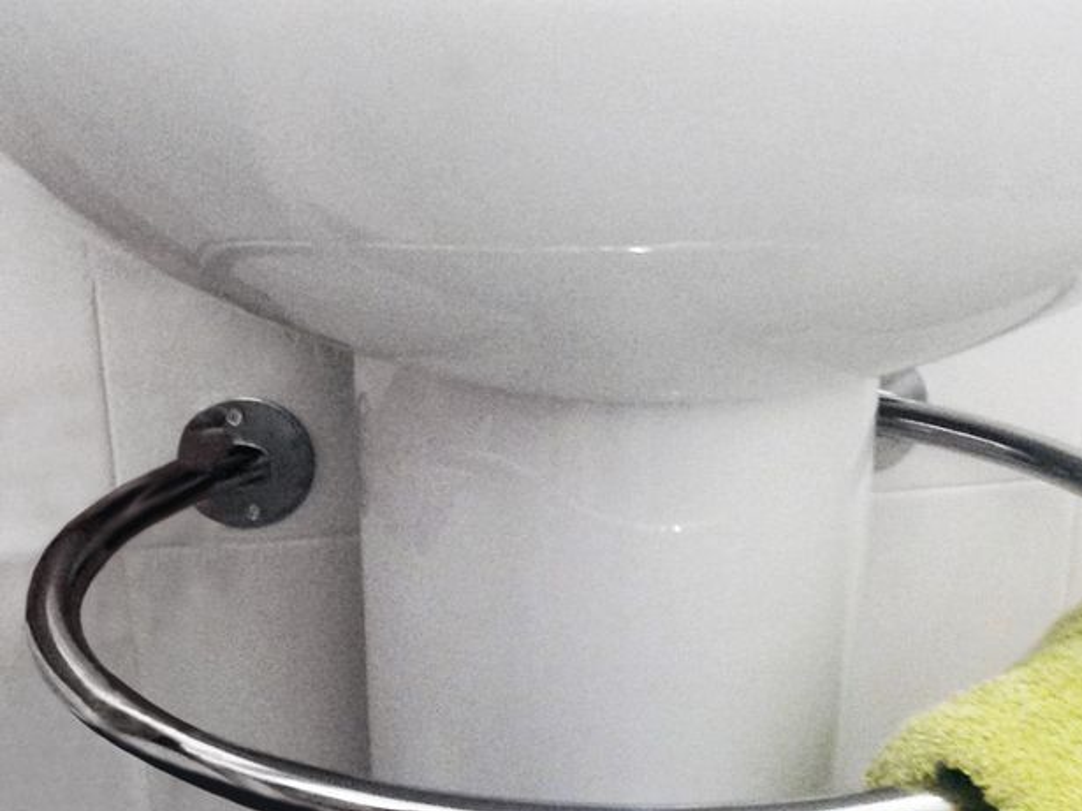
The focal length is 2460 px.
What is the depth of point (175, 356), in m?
1.119
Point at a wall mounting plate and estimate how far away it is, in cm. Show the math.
Pixel: (275, 460)
Endpoints: (212, 405), (289, 512)
Size in pixels = sqrt((289 - 212)^2 + (512 - 405)^2) = 132 px
True size: about 6.1 cm
Depth = focal length * true size / size in pixels = 2460 * 6.1 / 132 = 113.7 cm
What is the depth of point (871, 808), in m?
0.867
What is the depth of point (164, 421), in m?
1.130
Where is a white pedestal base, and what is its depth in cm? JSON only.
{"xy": [597, 699], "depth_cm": 93.5}
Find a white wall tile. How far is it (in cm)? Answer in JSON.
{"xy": [259, 697], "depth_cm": 118.7}
